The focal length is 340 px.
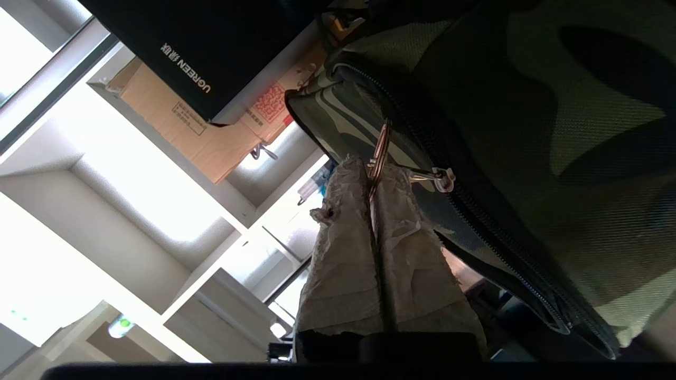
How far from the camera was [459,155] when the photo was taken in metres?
0.17

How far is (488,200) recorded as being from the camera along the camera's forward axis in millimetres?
166

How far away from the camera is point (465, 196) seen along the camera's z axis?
172mm

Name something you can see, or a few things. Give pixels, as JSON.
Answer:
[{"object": "copper-coloured ring", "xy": [378, 153]}]
